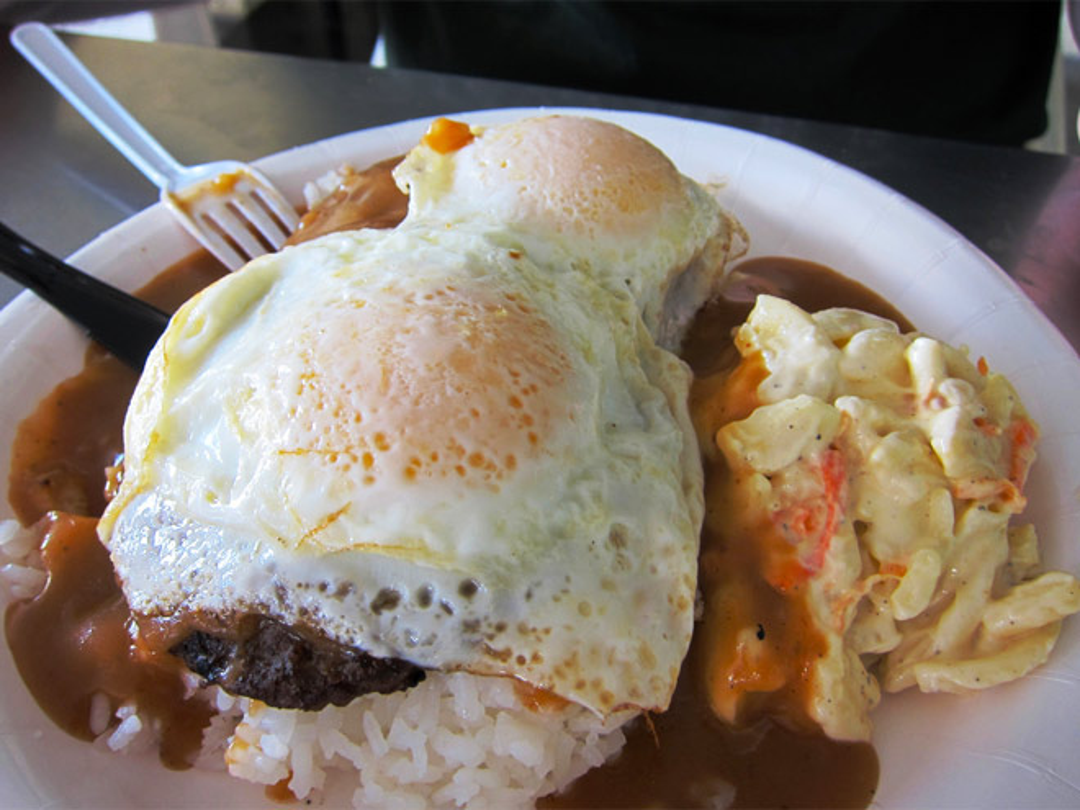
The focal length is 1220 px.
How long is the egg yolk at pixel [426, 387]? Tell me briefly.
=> Roughly 0.051 m.
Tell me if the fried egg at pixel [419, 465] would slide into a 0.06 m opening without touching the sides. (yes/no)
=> No
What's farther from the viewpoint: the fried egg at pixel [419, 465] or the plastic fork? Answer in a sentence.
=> The plastic fork is the farther one.
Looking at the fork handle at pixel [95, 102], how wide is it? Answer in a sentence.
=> I'd estimate 0.010 m.
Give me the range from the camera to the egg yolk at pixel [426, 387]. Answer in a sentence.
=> I'd say 0.202 m.
